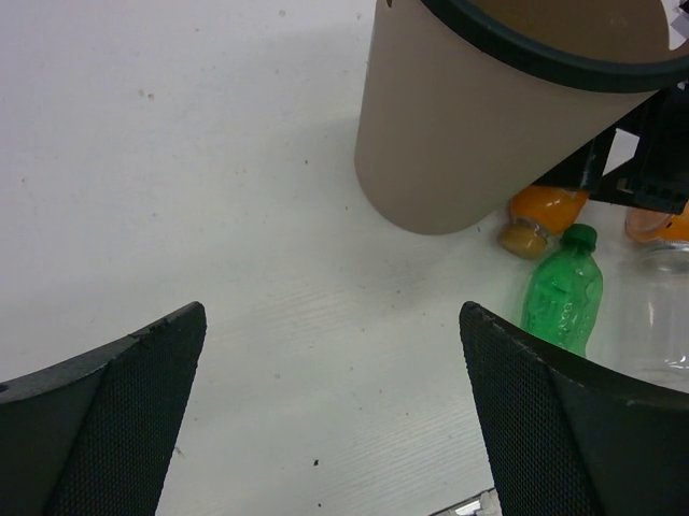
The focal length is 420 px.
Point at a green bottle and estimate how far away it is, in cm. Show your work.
Pixel: (565, 289)
Edges: (533, 275), (601, 296)
Size in the image = √((601 - 533)² + (296 - 275)²) = 71 px
Real size ≈ 6.1 cm
Depth = focal length · real size / size in the image = 420 · 6.1 / 71 = 36.1 cm
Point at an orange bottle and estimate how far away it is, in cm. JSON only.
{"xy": [542, 210], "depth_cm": 38.6}
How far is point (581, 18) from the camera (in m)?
0.31
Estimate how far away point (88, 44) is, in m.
0.44
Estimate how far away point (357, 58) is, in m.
0.47
